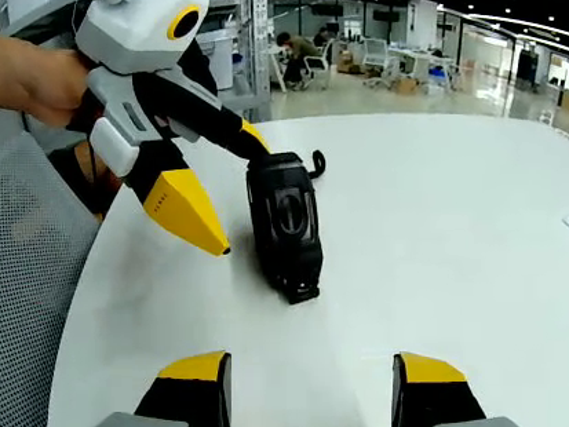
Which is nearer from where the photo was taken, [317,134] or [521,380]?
[521,380]

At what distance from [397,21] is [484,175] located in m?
5.791

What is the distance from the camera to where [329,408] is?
0.450ft

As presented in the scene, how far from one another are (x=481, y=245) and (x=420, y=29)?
5.714 meters

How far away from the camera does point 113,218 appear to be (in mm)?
319

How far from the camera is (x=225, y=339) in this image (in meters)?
0.182

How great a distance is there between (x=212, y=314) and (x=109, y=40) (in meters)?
0.193

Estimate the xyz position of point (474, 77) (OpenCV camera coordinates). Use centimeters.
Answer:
(334.2, -245.9, 399.2)

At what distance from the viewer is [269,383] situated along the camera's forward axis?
0.152 metres

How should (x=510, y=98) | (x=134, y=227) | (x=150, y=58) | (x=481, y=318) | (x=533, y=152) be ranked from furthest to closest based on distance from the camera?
(x=510, y=98), (x=533, y=152), (x=134, y=227), (x=481, y=318), (x=150, y=58)

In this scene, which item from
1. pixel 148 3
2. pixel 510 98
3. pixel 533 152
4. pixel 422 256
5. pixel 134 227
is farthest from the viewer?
pixel 510 98

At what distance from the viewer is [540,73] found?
131.89 inches

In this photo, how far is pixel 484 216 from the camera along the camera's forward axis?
0.272 metres

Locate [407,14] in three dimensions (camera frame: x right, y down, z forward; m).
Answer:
(2.237, -3.825, 4.249)

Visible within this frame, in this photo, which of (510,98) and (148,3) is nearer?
(148,3)

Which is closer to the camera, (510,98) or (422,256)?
(422,256)

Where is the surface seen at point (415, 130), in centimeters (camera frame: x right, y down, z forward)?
(24.8, -16.1, 50.3)

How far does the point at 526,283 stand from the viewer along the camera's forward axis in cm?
19.1

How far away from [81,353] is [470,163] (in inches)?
20.95

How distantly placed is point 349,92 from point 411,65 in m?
1.281

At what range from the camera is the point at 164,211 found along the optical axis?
0.124m

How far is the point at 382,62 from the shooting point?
12.591 feet
